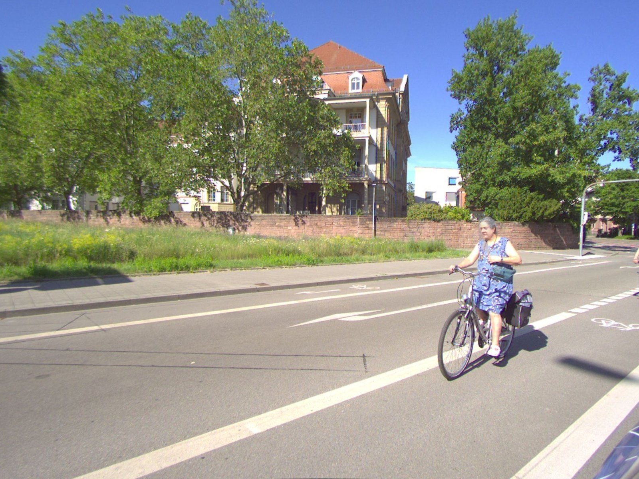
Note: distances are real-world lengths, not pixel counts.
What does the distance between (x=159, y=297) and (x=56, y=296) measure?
1.91 metres

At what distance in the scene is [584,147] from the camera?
34.8 metres

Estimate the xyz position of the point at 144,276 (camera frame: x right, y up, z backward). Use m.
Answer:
(-4.72, -0.97, -10.74)

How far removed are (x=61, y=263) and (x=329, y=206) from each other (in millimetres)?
34905

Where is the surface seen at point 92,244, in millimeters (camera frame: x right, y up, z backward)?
(-6785, -134, -11931)

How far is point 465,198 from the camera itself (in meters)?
68.0

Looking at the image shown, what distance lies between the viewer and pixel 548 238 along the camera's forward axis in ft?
113

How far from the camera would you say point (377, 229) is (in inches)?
1213

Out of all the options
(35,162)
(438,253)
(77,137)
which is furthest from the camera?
(35,162)

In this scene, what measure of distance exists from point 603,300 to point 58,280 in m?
12.9

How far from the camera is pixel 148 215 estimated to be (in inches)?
1320

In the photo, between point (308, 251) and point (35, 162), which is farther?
point (35, 162)

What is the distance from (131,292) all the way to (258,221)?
24331 millimetres

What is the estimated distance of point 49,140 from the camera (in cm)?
3167

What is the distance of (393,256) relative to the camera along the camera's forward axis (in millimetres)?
18294

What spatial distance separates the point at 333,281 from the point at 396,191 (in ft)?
142

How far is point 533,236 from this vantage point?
33.4 metres

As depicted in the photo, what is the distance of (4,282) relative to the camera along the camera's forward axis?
362 inches

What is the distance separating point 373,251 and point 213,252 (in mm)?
8241

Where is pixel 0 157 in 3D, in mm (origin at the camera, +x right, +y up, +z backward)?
(-28935, 7175, -36272)

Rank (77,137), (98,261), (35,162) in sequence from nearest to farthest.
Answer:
(98,261) → (77,137) → (35,162)

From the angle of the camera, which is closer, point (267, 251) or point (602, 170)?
point (267, 251)

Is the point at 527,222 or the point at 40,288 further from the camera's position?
the point at 527,222
